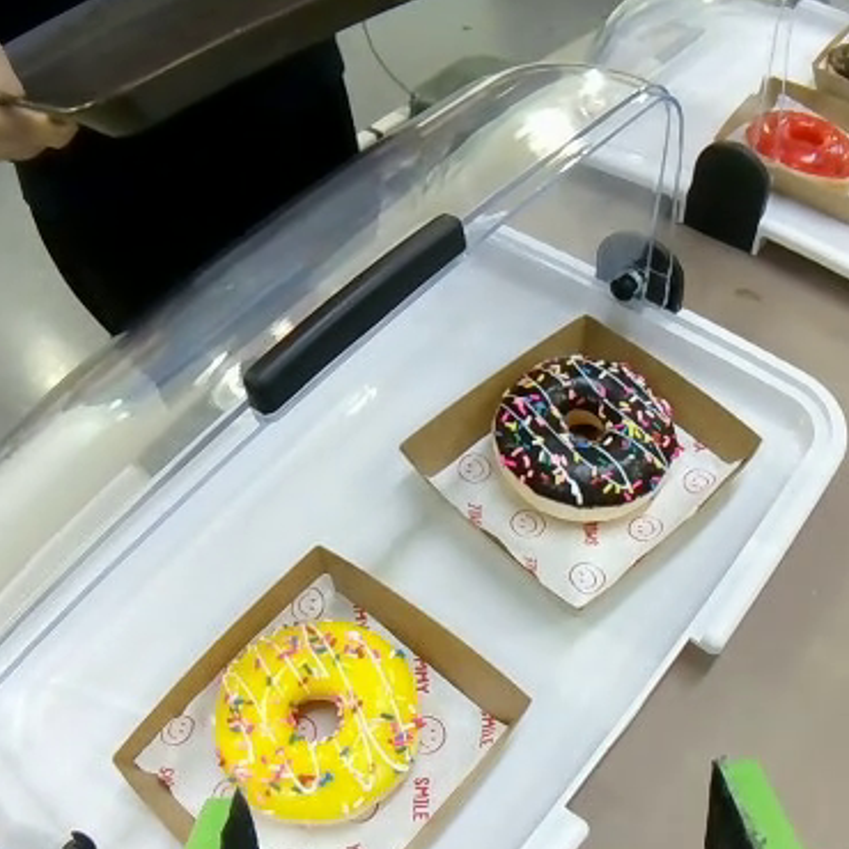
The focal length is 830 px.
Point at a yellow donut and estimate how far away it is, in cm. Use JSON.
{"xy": [297, 781], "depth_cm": 33.6}
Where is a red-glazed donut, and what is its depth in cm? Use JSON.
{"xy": [801, 141], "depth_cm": 54.8}
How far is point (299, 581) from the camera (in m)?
0.391
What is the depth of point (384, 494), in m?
0.445
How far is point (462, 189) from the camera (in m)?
0.287
